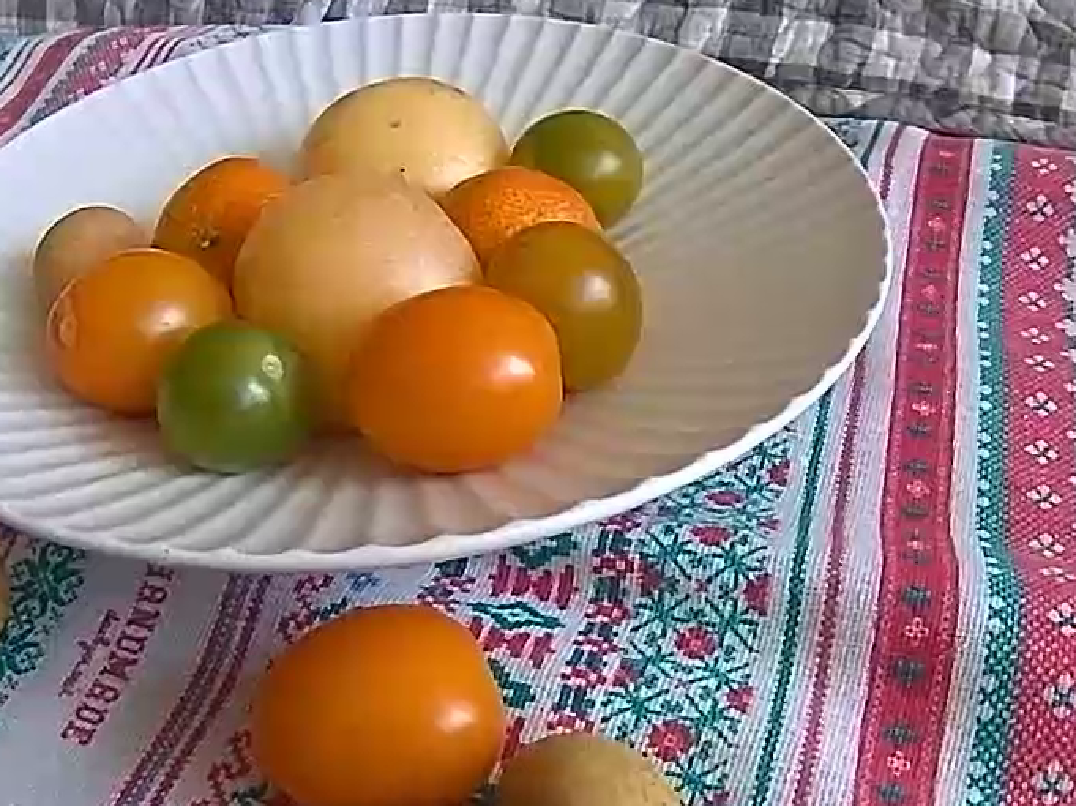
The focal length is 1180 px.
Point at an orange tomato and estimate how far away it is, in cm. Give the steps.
Position in the image: (453, 379)
Opposite edges: (346, 389), (560, 369)
Size in the image = sqrt((560 - 346)^2 + (389 - 369)^2) = 215 px
Real size ≈ 3.6 cm
Distance = focal length * real size / size in the image = 1180 * 3.6 / 215 = 19.8 cm
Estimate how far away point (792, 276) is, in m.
0.23
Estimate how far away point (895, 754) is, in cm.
18.6
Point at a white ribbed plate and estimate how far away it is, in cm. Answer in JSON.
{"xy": [751, 237], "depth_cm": 24.3}
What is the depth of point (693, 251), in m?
0.25
